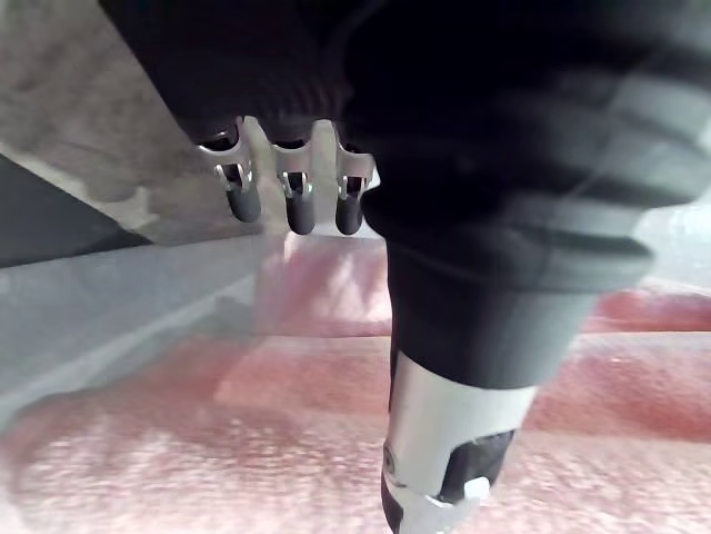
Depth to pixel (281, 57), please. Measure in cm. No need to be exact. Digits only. 7
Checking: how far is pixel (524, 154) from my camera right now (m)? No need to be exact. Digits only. 0.05
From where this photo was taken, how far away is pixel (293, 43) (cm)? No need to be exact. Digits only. 6
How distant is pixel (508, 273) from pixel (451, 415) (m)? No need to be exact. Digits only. 0.04
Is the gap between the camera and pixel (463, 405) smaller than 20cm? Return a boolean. True
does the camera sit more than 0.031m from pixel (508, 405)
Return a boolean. True
